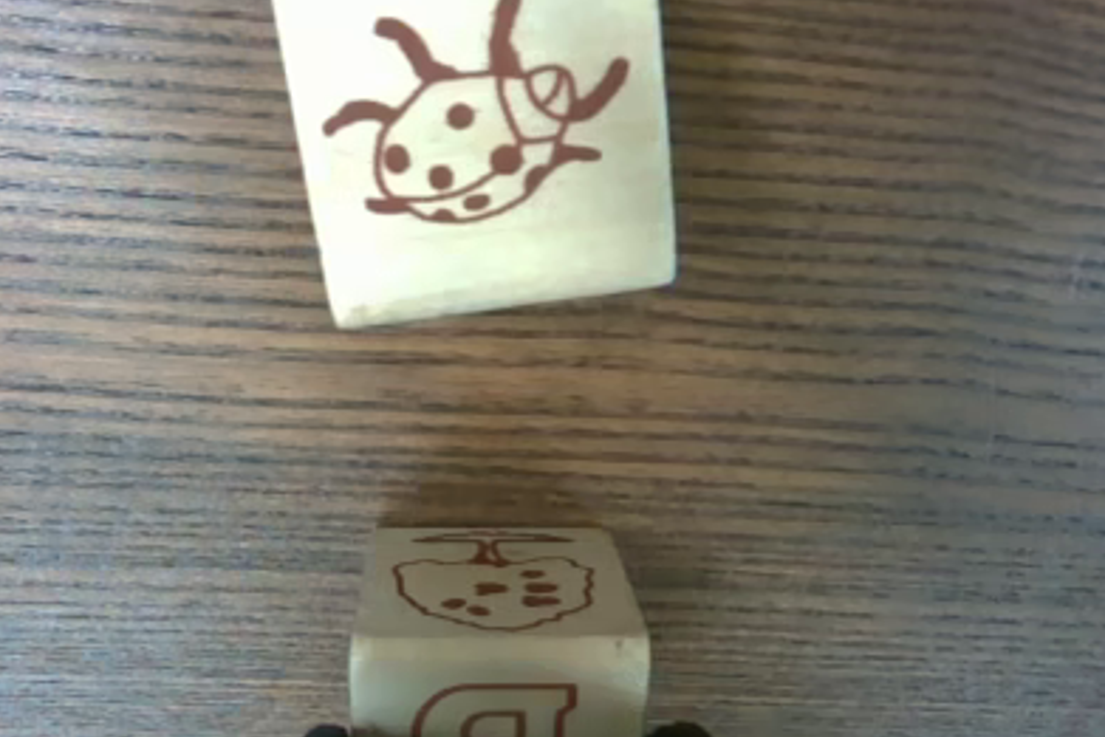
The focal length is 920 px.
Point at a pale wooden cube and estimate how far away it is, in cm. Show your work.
Position in the image: (501, 639)
Opposite edges: (351, 700), (645, 700)
Apparent span = 645 - 351 = 294 px
Real span ≈ 3.0 cm
Depth = focal length · real span / apparent span = 920 · 3.0 / 294 = 9.4 cm
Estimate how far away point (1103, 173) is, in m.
0.109
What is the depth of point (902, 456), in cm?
11.9
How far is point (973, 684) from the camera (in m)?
0.131
